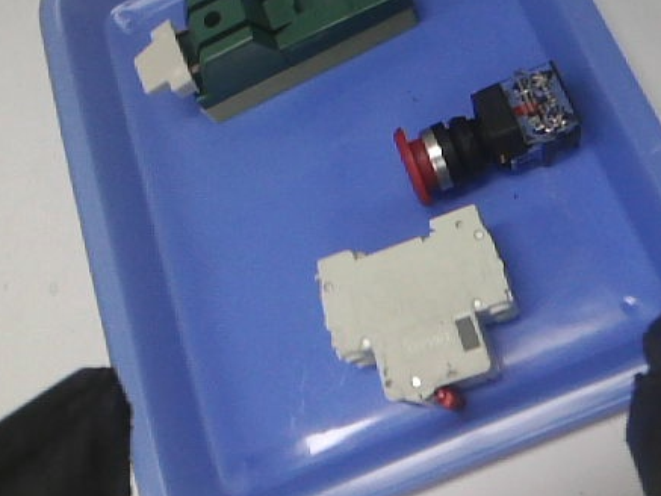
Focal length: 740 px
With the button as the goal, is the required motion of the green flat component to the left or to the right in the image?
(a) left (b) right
b
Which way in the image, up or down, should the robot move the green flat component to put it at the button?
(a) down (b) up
a
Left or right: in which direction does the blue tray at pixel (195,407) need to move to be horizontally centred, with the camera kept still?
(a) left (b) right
b
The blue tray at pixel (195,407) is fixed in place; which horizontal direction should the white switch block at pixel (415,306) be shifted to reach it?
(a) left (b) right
a
